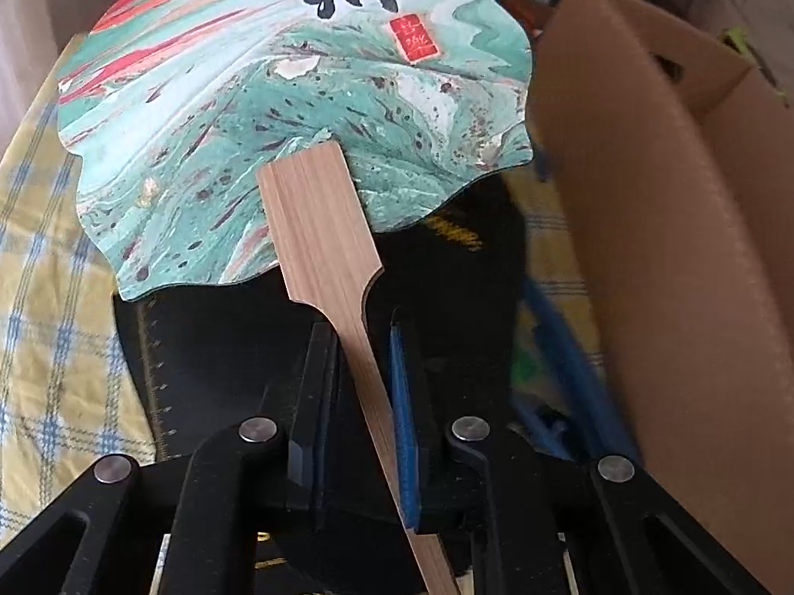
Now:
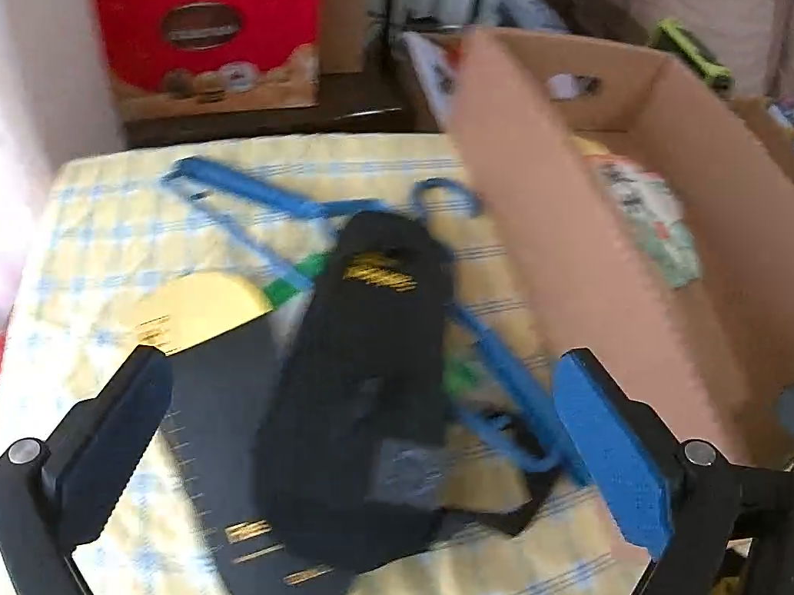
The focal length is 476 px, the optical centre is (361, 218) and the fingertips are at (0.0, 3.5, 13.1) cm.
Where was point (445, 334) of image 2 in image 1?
[516, 314]
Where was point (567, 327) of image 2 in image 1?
[641, 322]
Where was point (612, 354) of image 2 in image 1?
[696, 362]
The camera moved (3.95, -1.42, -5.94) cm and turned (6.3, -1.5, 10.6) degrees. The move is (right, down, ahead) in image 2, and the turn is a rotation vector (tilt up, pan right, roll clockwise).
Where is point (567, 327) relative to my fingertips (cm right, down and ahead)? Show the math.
Match in image 1: (641, 322)
Lens distortion: too large to triangulate
Depth by eye ≈ 26.6 cm
Right of the camera ≈ 12.6 cm
Down from the camera ≈ 6.7 cm
From the fingertips = (right, down, depth) - fingertips = (12.6, 6.7, 26.6) - (0.0, 3.5, 13.1) = (12.6, 3.2, 13.5) cm
Between the fingers? no
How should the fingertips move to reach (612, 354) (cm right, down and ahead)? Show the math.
Match in image 1: (696, 362)
Lens distortion: too large to triangulate
Depth by eye ≈ 22.2 cm
Right of the camera ≈ 13.5 cm
Down from the camera ≈ 7.3 cm
From the fingertips = (right, down, depth) - fingertips = (13.5, 7.3, 22.2) - (0.0, 3.5, 13.1) = (13.5, 3.8, 9.1) cm
Between the fingers? no
